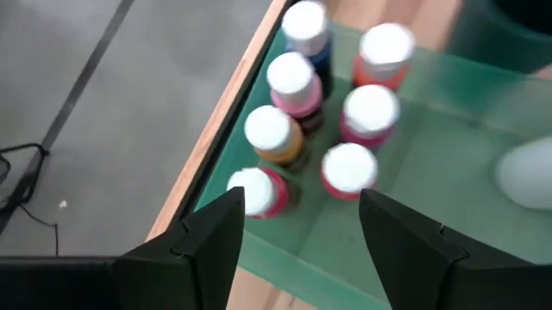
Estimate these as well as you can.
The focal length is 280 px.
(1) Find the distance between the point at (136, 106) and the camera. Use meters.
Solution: Approximately 1.36 m.
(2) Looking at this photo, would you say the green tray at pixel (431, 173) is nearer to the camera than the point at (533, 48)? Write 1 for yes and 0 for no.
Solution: 0
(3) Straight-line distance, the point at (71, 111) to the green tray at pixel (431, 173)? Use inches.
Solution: Roughly 68 in in a straight line.
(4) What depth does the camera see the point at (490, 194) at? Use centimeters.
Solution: Somewhere near 22 cm.
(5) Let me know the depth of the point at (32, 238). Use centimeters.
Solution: Roughly 133 cm from the viewpoint.
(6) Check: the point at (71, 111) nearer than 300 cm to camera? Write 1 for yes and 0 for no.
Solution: 1
